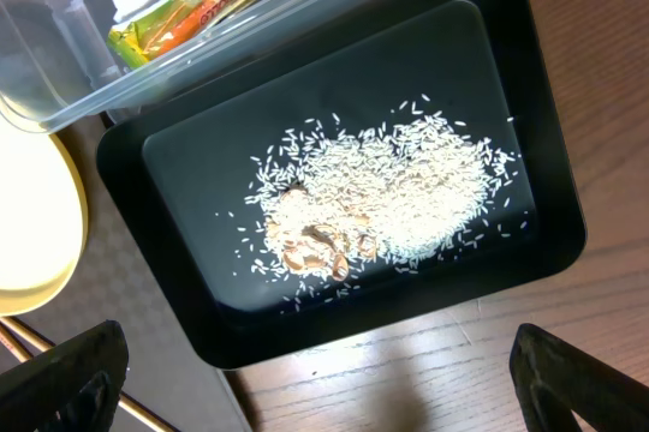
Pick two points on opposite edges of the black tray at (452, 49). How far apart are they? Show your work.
Real size ≈ 27.2 cm
Opposite edges: (134, 237), (554, 110)
Size in the image = √((554 - 134)² + (237 - 110)²) = 439 px
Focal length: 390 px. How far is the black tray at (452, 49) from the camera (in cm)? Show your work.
Depth = focal length × real size / size in the image = 390 × 27.2 / 439 = 24.2 cm
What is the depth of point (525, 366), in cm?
8.9
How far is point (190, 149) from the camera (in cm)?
27.9
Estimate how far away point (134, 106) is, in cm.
27.0
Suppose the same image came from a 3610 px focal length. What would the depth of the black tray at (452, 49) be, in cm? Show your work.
Depth = focal length × real size / size in the image = 3610 × 27.2 / 439 = 223.7 cm
